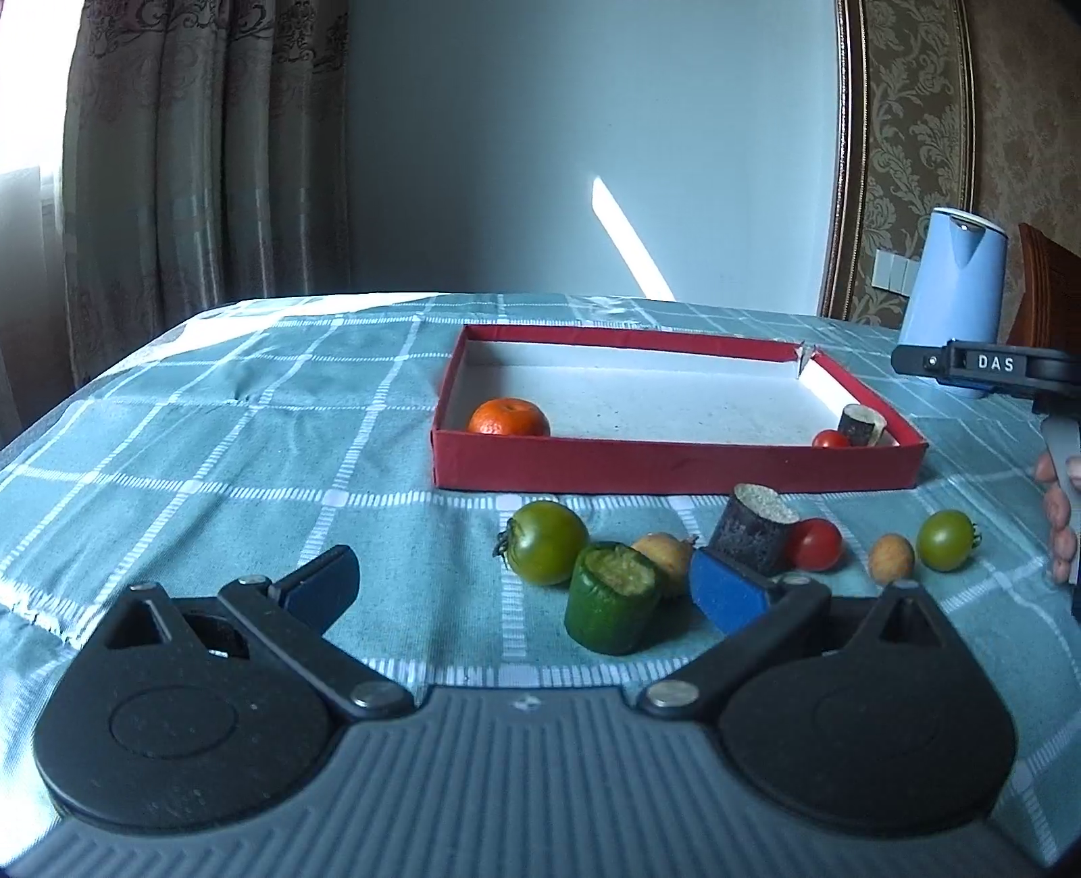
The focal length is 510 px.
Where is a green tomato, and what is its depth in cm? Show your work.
Pixel: (542, 541)
Endpoints: (523, 580), (560, 504)
Size in pixels = √((560 - 523)² + (580 - 504)²) = 85 px
Physical size ≈ 3.4 cm
Depth = focal length · physical size / size in pixels = 510 · 3.4 / 85 = 20.4 cm
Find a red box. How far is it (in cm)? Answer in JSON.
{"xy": [669, 392], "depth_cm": 38.3}
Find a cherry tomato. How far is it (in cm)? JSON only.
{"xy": [816, 544], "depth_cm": 19.9}
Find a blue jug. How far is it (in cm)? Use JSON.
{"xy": [947, 297], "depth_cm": 44.7}
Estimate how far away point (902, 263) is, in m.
0.888
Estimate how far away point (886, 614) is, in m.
0.075
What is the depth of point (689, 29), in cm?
86.3
